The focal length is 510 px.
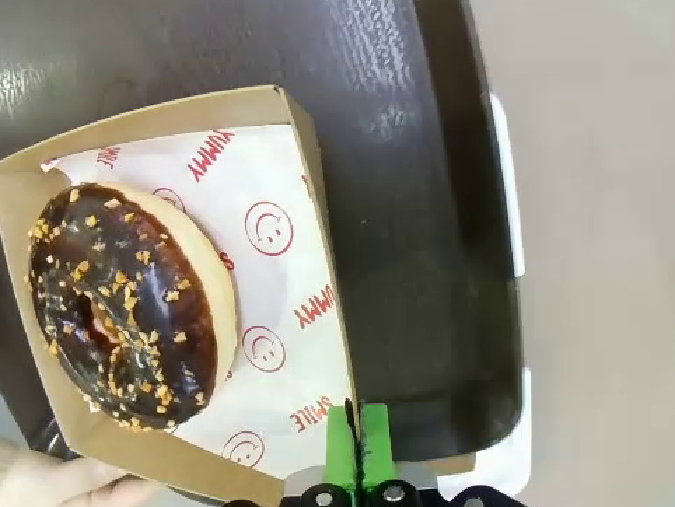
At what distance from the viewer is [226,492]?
0.17m

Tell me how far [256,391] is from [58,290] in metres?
0.07

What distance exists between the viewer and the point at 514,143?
426mm

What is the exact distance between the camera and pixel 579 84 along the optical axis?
1.327 feet

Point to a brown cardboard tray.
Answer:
(314, 224)

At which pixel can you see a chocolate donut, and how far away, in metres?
(130,303), 0.137 metres

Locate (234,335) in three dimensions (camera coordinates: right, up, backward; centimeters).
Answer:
(-3.2, -2.5, -15.5)

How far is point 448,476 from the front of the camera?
1.718 feet

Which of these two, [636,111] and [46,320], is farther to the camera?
[636,111]

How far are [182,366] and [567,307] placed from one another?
1.401 feet

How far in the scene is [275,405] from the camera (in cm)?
16.5

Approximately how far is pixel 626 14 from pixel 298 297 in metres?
0.43

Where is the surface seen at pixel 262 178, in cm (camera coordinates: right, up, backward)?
(-2.1, 2.2, -14.4)

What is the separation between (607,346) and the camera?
0.48 metres

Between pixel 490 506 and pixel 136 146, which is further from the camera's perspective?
pixel 136 146

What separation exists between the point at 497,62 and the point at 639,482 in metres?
0.54

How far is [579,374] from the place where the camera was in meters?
0.49

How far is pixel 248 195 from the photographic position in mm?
147

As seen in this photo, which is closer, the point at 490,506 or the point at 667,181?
the point at 490,506
